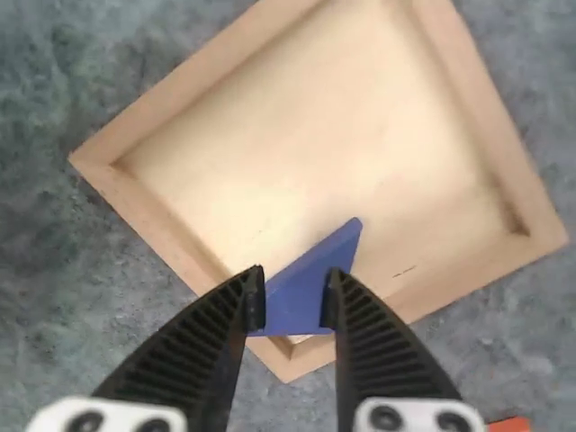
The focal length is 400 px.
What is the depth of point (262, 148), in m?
0.140
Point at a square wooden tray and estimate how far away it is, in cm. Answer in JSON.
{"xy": [342, 135], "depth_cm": 13.9}
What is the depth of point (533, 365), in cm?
18.0
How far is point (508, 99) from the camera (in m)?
0.135
